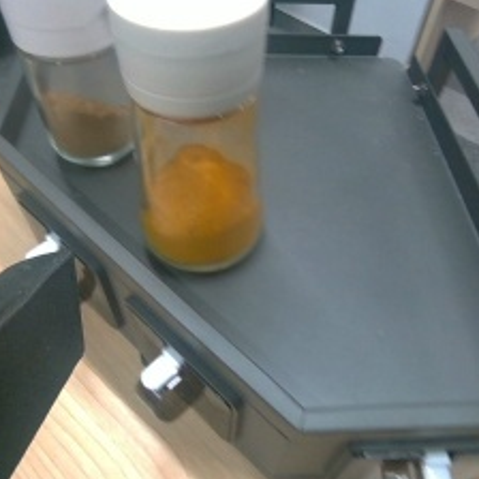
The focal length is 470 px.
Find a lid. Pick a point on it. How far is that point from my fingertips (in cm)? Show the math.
Where the fingertips would meet: pixel (283, 265), depth: about 11.2 cm
Lid: pixel (189, 24), depth: about 13.9 cm
Forward = object depth - fingertip depth = 13.9 - 11.2 = 2.7 cm
Right of the fingertips: about -2.6 cm
Down from the fingertips: about -7.1 cm
Straight-line distance = sqrt(forward^2 + right^2 + down^2) = sqrt(2.7^2 + (-2.6)^2 + (-7.1)^2) = 8.0 cm
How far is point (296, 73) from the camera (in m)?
0.34
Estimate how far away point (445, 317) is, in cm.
22.4
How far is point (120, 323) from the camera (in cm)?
29.0
